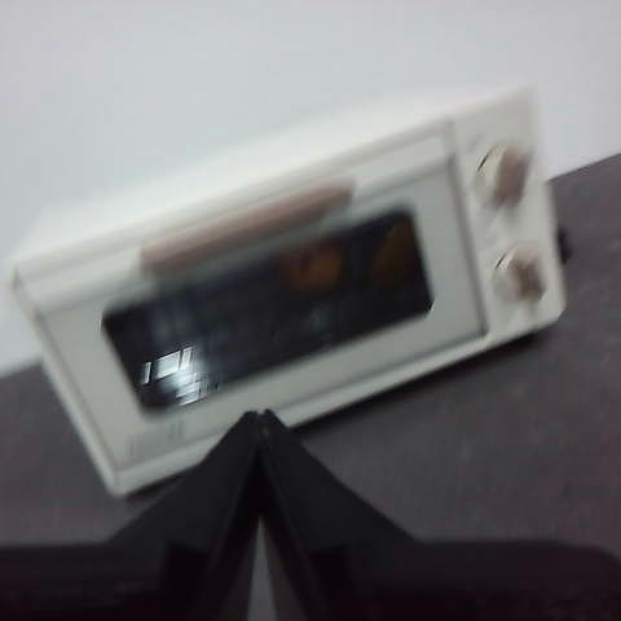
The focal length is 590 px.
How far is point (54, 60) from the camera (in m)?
0.686
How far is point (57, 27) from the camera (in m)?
0.676
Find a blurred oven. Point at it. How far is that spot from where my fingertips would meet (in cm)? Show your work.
Where the fingertips would meet: at (262, 452), depth ≈ 12.3 cm
Blurred oven: at (263, 181), depth ≈ 36.1 cm
Ahead = object depth − fingertip depth = 36.1 − 12.3 = 23.8 cm
Right of the fingertips ≈ 0.2 cm
Down from the fingertips ≈ -10.9 cm
Distance = √(ahead² + right² + down²) = √(23.8² + 0.2² + (-10.9)²) = 26.2 cm
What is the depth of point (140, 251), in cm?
36.0
